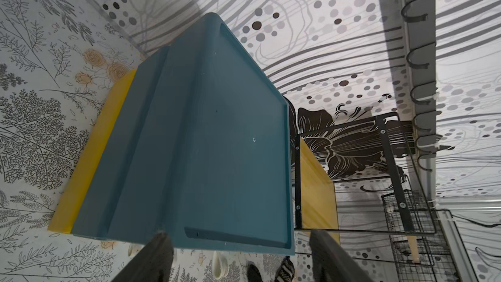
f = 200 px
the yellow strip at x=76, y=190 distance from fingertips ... 0.224 meters
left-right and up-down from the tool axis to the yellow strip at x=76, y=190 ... left 0.179 meters and down 0.076 meters
